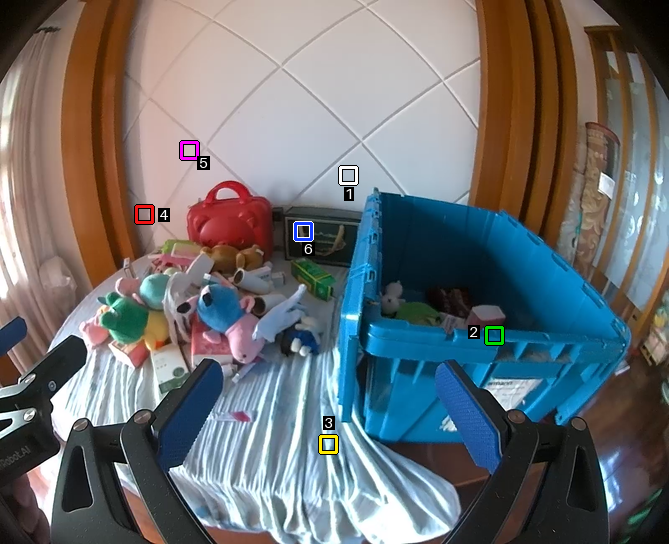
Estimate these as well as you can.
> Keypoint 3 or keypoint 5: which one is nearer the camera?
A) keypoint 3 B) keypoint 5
A) keypoint 3
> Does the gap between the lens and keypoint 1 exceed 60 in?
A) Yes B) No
B) No
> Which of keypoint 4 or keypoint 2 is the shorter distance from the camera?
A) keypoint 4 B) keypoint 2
B) keypoint 2
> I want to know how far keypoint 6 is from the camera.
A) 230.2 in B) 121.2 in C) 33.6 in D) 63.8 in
C) 33.6 in
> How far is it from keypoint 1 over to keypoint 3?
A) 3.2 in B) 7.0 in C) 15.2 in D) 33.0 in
D) 33.0 in
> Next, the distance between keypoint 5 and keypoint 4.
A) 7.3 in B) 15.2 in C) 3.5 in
B) 15.2 in
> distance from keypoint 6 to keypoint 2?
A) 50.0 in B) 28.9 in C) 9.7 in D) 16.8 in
B) 28.9 in
